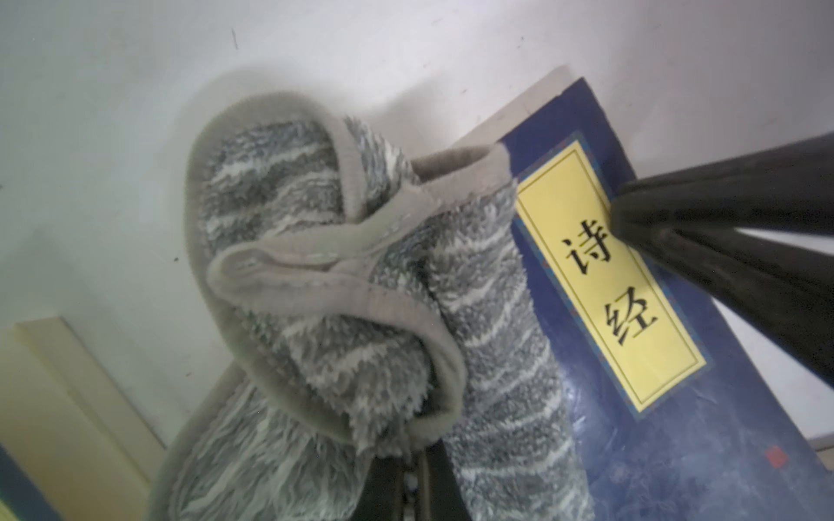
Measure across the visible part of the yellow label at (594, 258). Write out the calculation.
Real size ~ 9.7 cm
Edges: (539, 162), (669, 390)
Size in the image = sqrt((669 - 539)**2 + (390 - 162)**2) = 262 px
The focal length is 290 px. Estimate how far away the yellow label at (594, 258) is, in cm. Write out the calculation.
Distance from the camera = focal length * real size / size in the image = 290 * 9.7 / 262 = 10.7 cm
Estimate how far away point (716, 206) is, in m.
0.077
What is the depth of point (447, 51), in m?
0.093
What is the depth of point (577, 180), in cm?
10.3
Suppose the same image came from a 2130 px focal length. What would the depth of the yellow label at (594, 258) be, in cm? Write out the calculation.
Distance from the camera = focal length * real size / size in the image = 2130 * 9.7 / 262 = 78.9 cm
